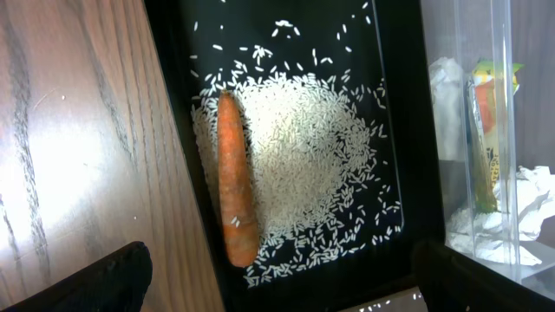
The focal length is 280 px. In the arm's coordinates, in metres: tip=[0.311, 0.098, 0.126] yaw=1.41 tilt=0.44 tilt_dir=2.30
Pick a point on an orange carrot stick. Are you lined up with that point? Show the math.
Orange carrot stick: pixel (236, 193)
Going straight down, the gripper lands at: (233, 185)
Offset right in the image ≈ 0.001 m
Offset up in the image ≈ -0.006 m
Image right, in the arm's axes = (cos(yaw), sin(yaw)) = (cos(1.41), sin(1.41)) = (0.160, 0.987)
Image up, in the arm's axes = (-sin(yaw), cos(yaw)) = (-0.987, 0.160)
Move = offset right × image right + offset up × image up = 0.001 × (0.160, 0.987) + (-0.006) × (-0.987, 0.160) = (0.006, 0.000) m
Goal = tip + move = (0.311, 0.098) + (0.006, 0.000) = (0.317, 0.098) m
Distance to move = √(0.006² + 0.000²) = 0.006 m
Lined up (within 0.02 m)? 0.006 < 0.02, so yes
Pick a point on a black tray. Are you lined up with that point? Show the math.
Black tray: pixel (361, 277)
Going straight down, the gripper lands at: (233, 185)
Offset right in the image ≈ 0.122 m
Offset up in the image ≈ -0.101 m
Image right, in the arm's axes = (cos(yaw), sin(yaw)) = (cos(1.41), sin(1.41)) = (0.160, 0.987)
Image up, in the arm's axes = (-sin(yaw), cos(yaw)) = (-0.987, 0.160)
Move = offset right × image right + offset up × image up = 0.122 × (0.160, 0.987) + (-0.101) × (-0.987, 0.160) = (0.119, 0.104) m
Goal = tip + move = (0.311, 0.098) + (0.119, 0.104) = (0.430, 0.202) m
Distance to move = √(0.119² + 0.104²) = 0.158 m
Lined up (within 0.02 m)? 0.158 ≥ 0.02, so no
